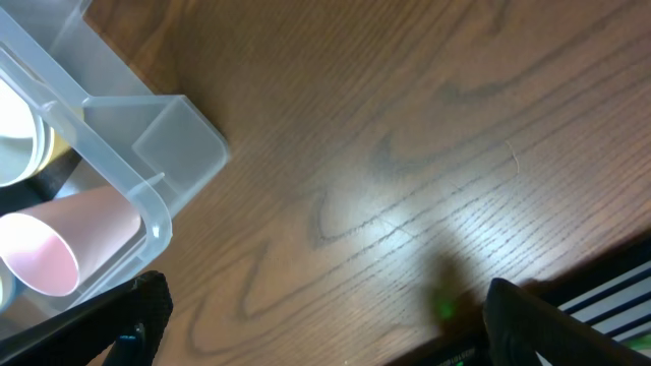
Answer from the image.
### Camera view: the container @ <148, 141> left or right of the gripper? Tell me briefly.
Should be left.

### What is the distance between the camera and the cup @ <64, 235>? Tell me briefly.
Somewhere near 9.1 in.

### do i go right to grab the cup @ <64, 235>?
no

